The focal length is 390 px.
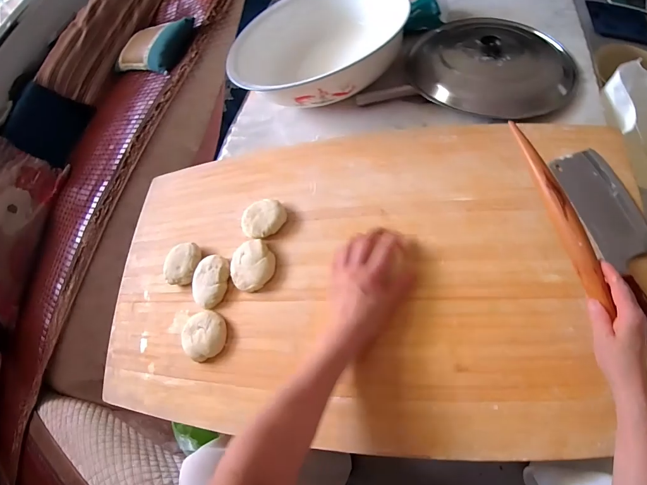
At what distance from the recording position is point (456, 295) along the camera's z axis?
1.537 feet

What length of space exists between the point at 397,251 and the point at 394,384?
0.591ft

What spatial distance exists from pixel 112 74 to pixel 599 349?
1.828 metres

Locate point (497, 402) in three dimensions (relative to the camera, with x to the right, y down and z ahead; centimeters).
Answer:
(19.9, 18.5, 39.2)

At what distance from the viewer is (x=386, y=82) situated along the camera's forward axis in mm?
670

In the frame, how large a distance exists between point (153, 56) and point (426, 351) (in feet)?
4.318

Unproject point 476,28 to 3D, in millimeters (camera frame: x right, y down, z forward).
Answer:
(278, -439, 650)

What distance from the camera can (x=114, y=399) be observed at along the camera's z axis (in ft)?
2.070

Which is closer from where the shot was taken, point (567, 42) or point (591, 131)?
point (591, 131)

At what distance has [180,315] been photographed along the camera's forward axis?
25.20 inches

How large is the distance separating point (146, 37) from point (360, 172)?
119.8cm

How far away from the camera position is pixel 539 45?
0.596 metres

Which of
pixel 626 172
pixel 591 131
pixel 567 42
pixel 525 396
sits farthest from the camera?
pixel 567 42

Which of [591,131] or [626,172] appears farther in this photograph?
[591,131]

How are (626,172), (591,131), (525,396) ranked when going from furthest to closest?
(591,131)
(626,172)
(525,396)

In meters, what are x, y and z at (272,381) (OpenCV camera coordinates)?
(-0.076, 0.191, 0.521)

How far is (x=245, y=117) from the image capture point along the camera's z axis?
2.755ft

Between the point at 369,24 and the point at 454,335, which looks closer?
the point at 454,335

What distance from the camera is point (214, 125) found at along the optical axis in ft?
4.070

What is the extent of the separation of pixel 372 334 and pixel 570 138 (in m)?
0.424

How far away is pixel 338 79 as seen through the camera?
65.0cm

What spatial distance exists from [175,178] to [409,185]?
518 mm

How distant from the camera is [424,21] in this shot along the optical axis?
0.720 metres
